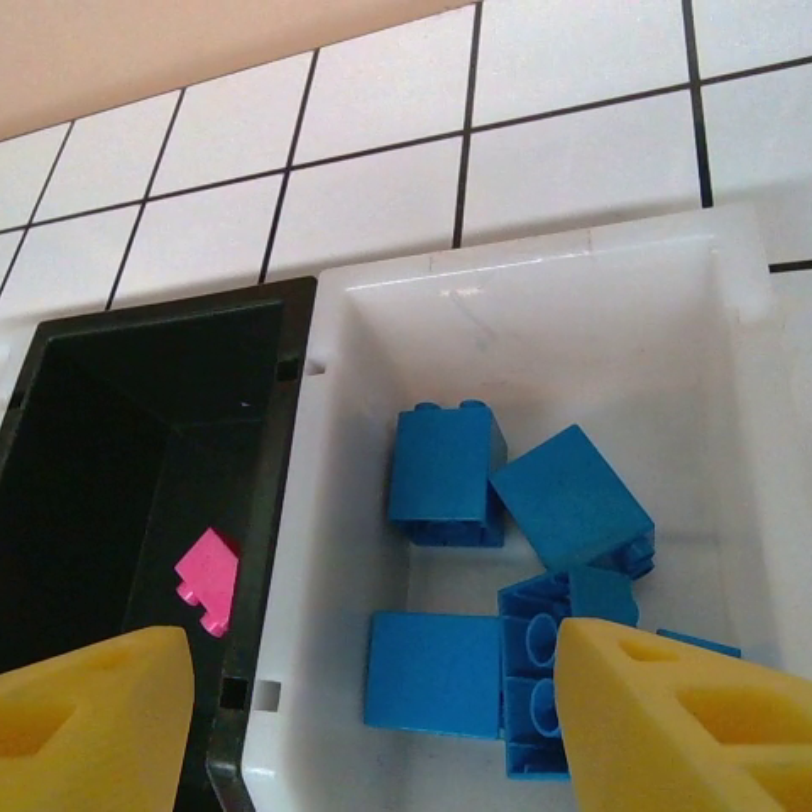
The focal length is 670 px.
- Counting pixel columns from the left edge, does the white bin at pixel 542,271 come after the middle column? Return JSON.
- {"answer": "yes"}
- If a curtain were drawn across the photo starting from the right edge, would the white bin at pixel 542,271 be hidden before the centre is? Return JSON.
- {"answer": "yes"}
